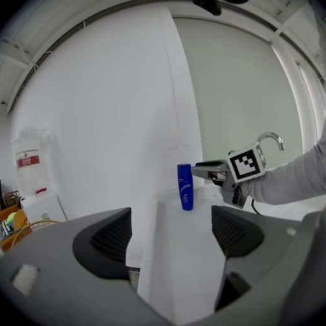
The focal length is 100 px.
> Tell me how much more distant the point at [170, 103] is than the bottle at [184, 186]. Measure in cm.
about 6.0 centimeters
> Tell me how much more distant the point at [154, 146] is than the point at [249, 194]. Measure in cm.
about 25.0 centimeters
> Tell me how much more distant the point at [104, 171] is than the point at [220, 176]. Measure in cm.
about 24.8 centimeters
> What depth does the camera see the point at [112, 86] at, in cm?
about 39.8 centimeters
